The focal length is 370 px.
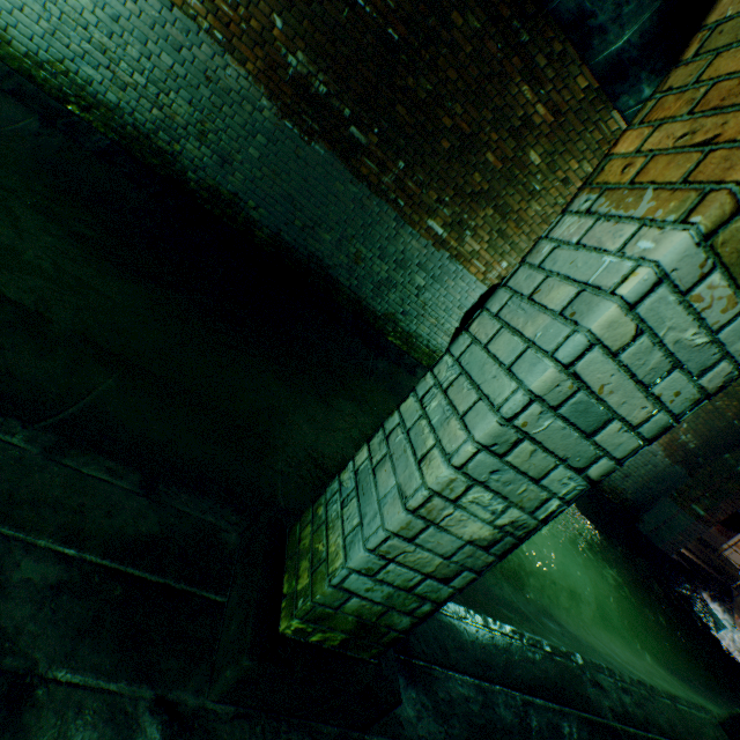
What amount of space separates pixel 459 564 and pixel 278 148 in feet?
17.3

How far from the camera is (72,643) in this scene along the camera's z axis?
1053 mm

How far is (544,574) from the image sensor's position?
4.79 meters

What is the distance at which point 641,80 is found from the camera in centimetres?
277

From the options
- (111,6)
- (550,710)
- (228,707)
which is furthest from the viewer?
(111,6)

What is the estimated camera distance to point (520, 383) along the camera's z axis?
923 mm

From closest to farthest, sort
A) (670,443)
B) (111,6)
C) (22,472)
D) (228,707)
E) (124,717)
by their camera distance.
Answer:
1. (124,717)
2. (228,707)
3. (22,472)
4. (111,6)
5. (670,443)

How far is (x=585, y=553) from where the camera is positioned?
669cm

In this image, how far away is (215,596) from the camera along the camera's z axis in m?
1.41

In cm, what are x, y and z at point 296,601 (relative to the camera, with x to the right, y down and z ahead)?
(-24, 77, 123)

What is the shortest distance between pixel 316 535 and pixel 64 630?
0.76 m

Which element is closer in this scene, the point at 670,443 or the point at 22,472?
the point at 22,472

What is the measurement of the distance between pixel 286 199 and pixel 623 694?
617 centimetres

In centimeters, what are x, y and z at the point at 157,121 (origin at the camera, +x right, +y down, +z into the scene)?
(-262, -306, 457)

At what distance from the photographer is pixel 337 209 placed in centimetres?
525

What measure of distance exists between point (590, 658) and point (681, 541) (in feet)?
27.1

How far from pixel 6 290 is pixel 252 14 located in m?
4.02

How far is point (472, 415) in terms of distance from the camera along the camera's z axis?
39.8 inches

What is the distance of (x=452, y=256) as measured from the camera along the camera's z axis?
5.73m

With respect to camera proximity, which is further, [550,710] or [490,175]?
[490,175]

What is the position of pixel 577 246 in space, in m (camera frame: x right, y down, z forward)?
(0.57, -0.34, 1.01)

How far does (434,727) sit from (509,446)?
1.46 m

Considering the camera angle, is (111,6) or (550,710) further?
(111,6)
